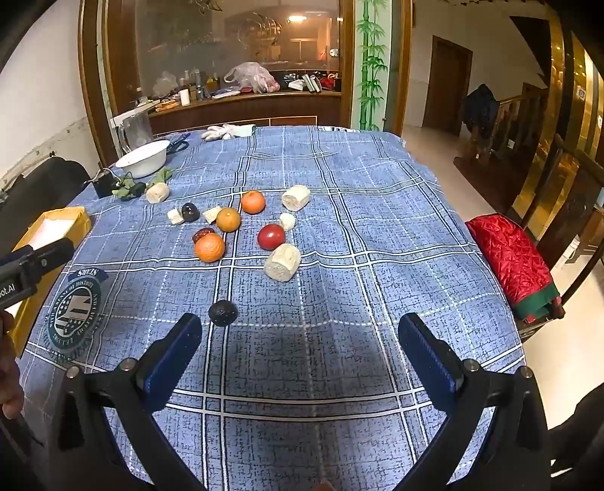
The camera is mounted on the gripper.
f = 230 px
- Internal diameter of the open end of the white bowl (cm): 12.6 cm
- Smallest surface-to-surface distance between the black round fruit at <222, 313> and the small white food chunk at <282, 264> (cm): 4.8 cm
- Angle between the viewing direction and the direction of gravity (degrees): 46°
